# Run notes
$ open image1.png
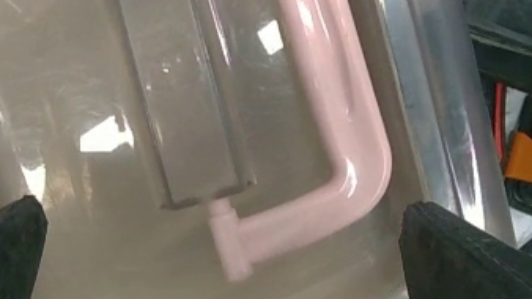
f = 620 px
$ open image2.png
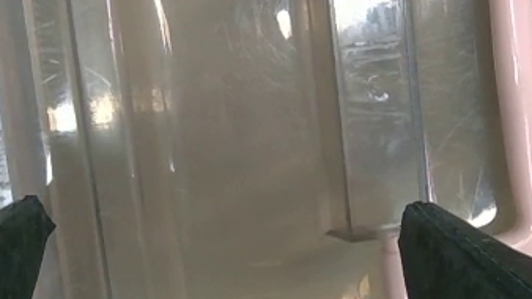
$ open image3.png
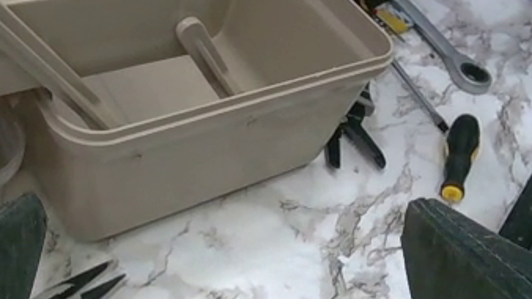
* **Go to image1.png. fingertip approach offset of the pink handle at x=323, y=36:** 6 centimetres.
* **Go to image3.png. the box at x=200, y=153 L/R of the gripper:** Left.
